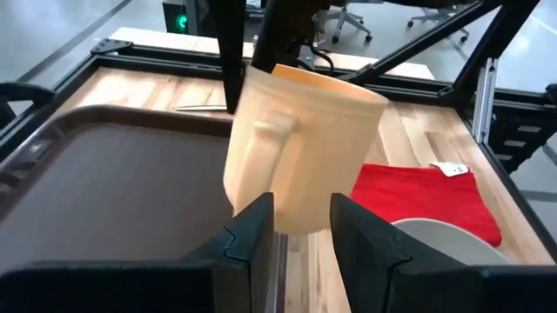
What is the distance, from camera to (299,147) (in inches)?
5.77

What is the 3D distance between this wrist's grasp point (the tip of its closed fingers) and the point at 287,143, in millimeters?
46

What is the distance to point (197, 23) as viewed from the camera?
1.660 meters

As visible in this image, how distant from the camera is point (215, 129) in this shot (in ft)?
1.509

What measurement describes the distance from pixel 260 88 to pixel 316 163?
4.9 centimetres

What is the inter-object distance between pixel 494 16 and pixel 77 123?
72.9cm

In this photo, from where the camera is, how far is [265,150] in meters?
0.140

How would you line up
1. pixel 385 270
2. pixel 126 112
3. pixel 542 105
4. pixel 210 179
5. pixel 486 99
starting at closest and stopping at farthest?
1. pixel 385 270
2. pixel 210 179
3. pixel 126 112
4. pixel 486 99
5. pixel 542 105

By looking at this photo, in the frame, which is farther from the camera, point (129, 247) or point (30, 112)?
point (30, 112)

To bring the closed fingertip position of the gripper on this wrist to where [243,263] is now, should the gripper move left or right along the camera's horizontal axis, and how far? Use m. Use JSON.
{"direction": "left", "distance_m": 0.018}

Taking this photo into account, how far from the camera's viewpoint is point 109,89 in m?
0.518

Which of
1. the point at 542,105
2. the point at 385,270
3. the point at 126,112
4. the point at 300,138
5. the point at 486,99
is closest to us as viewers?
the point at 385,270

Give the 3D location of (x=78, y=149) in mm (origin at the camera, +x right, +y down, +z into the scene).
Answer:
(-298, -15, 412)

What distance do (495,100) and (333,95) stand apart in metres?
0.667

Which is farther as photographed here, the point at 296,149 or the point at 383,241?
the point at 296,149

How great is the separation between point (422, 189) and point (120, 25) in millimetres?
3033

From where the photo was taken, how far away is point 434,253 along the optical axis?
63mm

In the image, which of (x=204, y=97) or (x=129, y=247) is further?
(x=204, y=97)

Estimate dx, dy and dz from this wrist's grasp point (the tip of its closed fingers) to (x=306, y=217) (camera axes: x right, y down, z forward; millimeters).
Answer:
(5, 15, 54)

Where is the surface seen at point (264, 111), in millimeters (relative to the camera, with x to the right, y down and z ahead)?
(-9, -25, 148)

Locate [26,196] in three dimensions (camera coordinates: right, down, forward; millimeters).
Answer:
(-317, 47, 348)

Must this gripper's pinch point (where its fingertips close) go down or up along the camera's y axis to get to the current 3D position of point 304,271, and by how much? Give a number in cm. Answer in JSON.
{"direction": "down", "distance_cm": 10.9}

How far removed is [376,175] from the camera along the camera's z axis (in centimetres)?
42.1

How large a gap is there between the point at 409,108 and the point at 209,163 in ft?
1.408

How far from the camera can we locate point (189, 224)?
1.133ft

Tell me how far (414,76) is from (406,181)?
14.73 inches

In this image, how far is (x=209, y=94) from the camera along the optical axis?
55.2 centimetres
